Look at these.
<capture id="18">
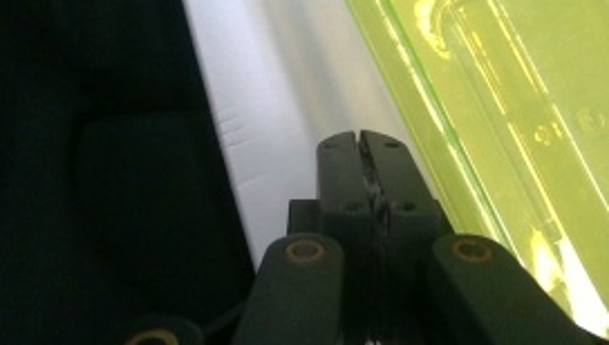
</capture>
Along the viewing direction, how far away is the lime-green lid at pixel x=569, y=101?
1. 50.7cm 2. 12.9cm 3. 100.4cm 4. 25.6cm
2. 12.9cm
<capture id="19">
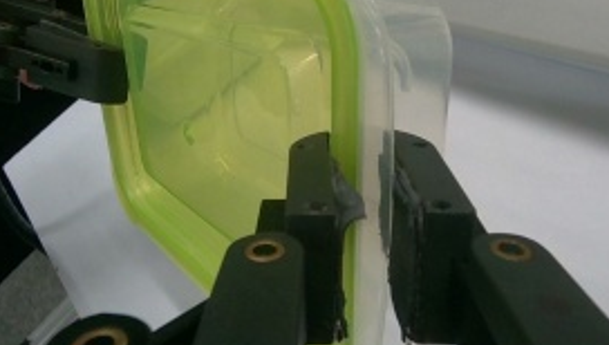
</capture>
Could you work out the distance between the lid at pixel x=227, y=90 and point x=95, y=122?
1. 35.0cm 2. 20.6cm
1. 35.0cm
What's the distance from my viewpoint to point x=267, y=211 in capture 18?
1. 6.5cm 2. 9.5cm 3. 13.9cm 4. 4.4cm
3. 13.9cm
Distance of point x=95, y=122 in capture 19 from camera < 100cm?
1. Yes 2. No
1. Yes
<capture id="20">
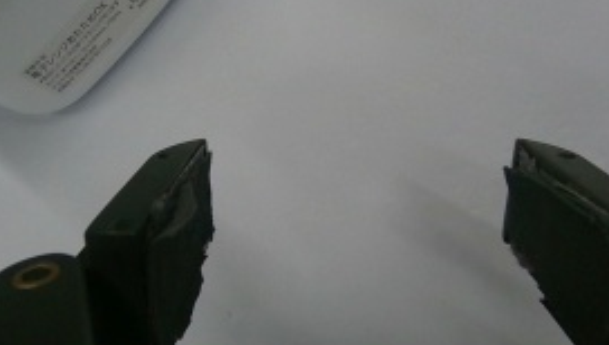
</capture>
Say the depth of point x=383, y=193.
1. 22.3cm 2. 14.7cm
2. 14.7cm
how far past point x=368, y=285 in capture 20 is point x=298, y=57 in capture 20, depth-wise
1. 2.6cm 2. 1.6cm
1. 2.6cm
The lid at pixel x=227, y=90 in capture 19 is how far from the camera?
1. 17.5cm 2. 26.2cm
1. 17.5cm
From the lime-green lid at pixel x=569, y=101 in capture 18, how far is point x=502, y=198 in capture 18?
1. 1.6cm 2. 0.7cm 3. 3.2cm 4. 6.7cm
3. 3.2cm
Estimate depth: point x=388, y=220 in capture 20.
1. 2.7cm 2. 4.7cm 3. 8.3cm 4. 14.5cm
4. 14.5cm
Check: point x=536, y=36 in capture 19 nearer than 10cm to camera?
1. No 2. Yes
1. No
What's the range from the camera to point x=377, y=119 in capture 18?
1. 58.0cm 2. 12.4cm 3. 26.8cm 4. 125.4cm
2. 12.4cm
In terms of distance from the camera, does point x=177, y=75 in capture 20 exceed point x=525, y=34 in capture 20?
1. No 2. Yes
2. Yes
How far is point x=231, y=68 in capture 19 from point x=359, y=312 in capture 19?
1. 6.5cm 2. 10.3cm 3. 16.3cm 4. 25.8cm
2. 10.3cm
